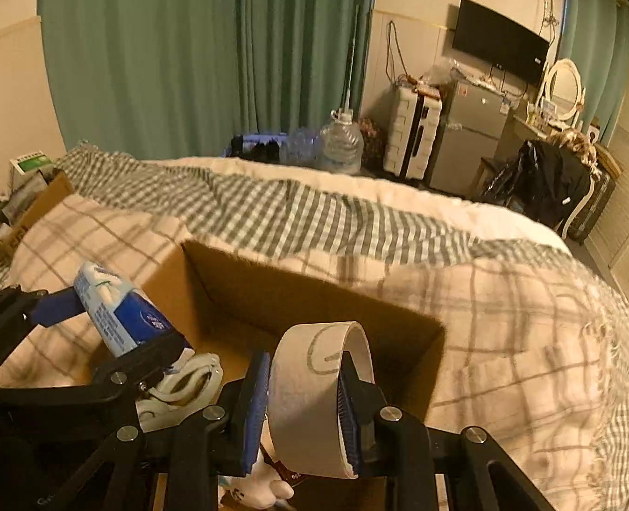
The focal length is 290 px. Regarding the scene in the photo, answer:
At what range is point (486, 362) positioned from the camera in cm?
22.4

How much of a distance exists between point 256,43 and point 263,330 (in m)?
2.167

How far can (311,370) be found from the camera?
102 millimetres

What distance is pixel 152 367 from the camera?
10.4 centimetres

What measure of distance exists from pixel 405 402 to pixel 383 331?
5.8 centimetres

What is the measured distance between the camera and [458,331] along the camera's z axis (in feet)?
0.820

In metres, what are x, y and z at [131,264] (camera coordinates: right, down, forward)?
(-0.211, 0.005, 0.286)

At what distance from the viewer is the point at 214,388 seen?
231 mm

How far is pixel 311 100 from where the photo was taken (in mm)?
1951

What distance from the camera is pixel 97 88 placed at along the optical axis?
0.678 m

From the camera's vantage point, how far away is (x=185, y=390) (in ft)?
0.700

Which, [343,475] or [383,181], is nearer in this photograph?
[343,475]

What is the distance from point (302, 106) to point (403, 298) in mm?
2122

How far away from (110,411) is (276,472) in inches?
5.82

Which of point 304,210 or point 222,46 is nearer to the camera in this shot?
point 304,210

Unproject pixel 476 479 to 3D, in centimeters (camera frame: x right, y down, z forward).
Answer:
(3.8, 4.9, 4.2)

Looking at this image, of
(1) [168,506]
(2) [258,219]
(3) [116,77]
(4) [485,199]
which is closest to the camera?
(1) [168,506]

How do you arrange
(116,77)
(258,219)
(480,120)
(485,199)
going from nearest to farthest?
(258,219) → (116,77) → (485,199) → (480,120)

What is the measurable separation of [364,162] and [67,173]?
1.743m

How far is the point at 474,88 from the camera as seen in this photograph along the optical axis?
133.0 cm

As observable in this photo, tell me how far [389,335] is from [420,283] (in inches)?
4.10

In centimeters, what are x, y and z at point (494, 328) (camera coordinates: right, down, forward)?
(18.1, 6.8, 24.1)

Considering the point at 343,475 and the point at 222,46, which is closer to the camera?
the point at 343,475
